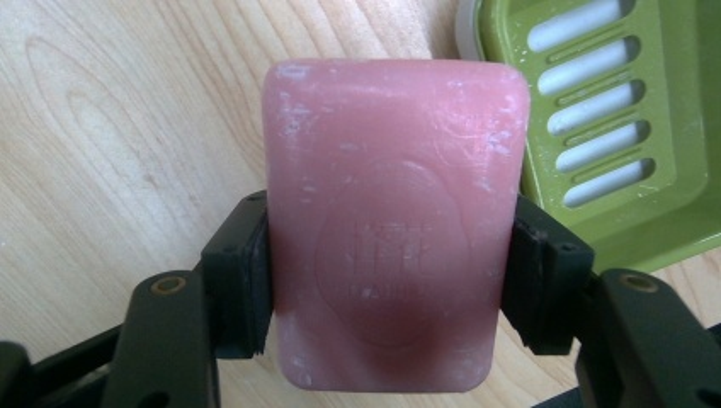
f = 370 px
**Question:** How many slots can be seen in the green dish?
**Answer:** Five slots can be seen in the green dish.

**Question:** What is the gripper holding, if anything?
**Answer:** The gripper is holding a pink bar of soap.

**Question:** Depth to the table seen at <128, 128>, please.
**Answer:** Around 14.8 cm.

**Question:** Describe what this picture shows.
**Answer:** A black two-fingered gripper holds a pink bar of soap above a light wooden surface, with a green soap dish nearby.

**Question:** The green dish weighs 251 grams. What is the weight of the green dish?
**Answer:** The green dish weighs 251 grams.

